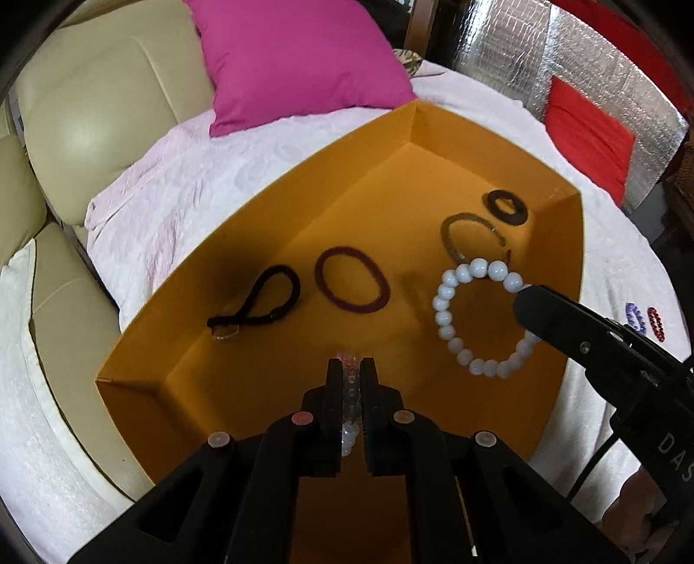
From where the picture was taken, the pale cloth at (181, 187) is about 228 millimeters away.
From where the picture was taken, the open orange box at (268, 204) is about 152 millimeters away.
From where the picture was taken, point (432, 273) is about 181 millimeters away.
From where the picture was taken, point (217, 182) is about 227 millimeters away.
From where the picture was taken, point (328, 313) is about 165 millimeters away.
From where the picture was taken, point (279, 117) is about 306 millimeters away.
